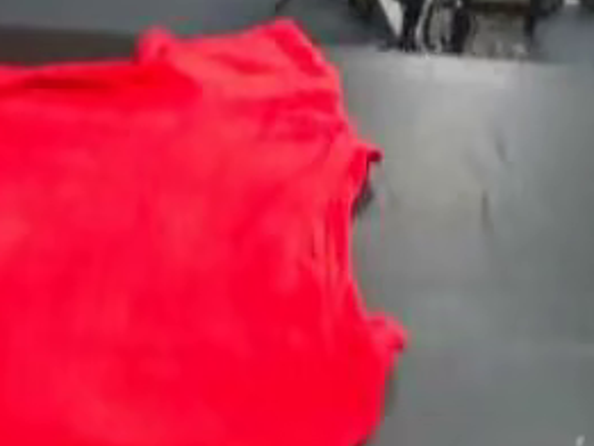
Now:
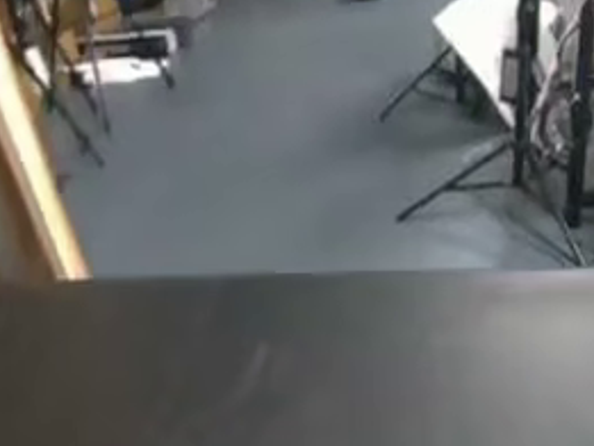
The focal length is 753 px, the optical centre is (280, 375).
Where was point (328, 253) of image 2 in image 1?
hidden
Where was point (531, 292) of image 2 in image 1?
[416, 71]
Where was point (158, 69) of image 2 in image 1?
out of view
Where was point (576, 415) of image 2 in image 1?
[441, 134]
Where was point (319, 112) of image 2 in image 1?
out of view
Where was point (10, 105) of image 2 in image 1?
out of view
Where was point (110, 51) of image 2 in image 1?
out of view
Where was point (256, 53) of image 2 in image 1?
out of view
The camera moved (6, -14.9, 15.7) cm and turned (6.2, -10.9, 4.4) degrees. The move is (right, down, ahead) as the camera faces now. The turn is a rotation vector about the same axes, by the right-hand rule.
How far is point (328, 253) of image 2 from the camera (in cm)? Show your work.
Same point in image 1: hidden, so can't triangulate
Estimated depth ≈ 226.2 cm
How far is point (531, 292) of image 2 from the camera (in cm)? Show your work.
Same point in image 1: (416, 71)
Lens distortion: small
With the camera's turn undone = (416, 71) rotated by (-6.2, 10.9, -4.4) degrees = (541, 135)
Shift in y = 135 − 292 = -157 px
Pixels from centre = 135 − 375 = -240 px
Depth = (focal length × move down − pixels from centre × move ahead) ÷ shift = (753 × (-14.9) − (-240) × 15.7) ÷ (-157) = (-11219.7 − (-3768)) ÷ (-157) = -7451.7 ÷ (-157) = 47.5 cm
